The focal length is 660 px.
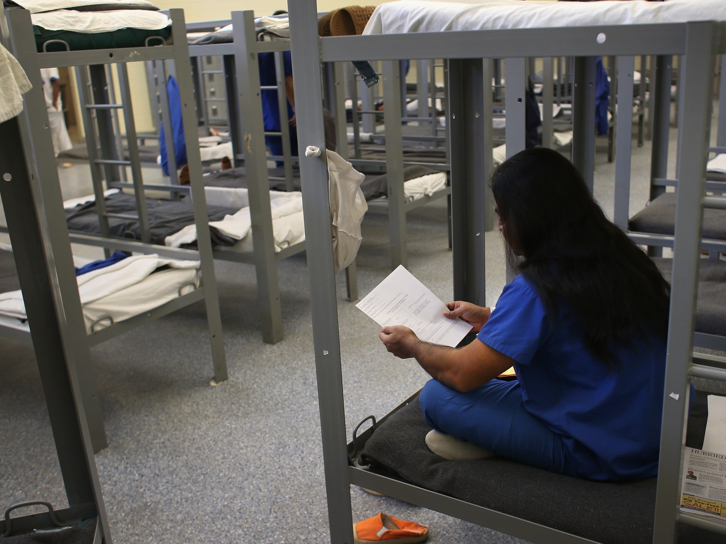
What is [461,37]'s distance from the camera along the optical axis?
4.11ft

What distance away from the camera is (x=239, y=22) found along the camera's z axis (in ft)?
9.43

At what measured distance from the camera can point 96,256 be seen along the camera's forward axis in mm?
4785

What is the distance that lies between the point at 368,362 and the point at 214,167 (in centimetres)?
396

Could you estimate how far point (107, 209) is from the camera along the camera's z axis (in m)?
4.08

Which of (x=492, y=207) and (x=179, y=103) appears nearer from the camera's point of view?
(x=492, y=207)

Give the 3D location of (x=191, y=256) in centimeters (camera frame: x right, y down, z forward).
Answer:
(-76, -7, 300)

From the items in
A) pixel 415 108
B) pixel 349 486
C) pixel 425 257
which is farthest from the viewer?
pixel 415 108

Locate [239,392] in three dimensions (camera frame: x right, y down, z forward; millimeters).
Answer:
(-505, 497, 2773)

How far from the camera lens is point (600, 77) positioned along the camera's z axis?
7.01 meters

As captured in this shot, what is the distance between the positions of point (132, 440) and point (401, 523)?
1.12 metres

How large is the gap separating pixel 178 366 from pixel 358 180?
1.77 metres

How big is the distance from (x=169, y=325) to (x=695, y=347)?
99.0 inches

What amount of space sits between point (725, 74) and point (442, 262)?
290 cm

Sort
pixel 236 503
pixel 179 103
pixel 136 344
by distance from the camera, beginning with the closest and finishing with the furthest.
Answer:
pixel 236 503
pixel 136 344
pixel 179 103

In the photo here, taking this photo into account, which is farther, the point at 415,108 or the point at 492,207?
the point at 415,108

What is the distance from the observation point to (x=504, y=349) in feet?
4.66

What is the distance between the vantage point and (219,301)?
153 inches

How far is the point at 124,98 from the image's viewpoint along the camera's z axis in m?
3.42

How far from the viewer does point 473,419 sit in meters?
1.64

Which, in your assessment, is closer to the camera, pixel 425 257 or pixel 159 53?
pixel 159 53

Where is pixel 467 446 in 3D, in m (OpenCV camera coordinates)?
(0.27, 0.45, 1.68)

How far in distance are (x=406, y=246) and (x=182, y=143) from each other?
2564 mm
